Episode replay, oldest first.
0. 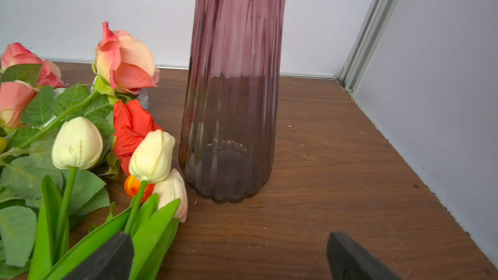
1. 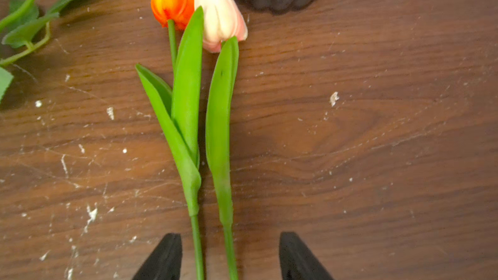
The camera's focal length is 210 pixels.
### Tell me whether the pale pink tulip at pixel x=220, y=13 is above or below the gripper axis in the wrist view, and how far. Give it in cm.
8.7 centimeters up

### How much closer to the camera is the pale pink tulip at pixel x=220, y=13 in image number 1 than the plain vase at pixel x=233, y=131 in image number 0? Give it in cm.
2.6 centimeters

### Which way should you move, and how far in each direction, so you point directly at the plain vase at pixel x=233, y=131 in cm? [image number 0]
0.5 centimeters to the right and 0.6 centimeters up

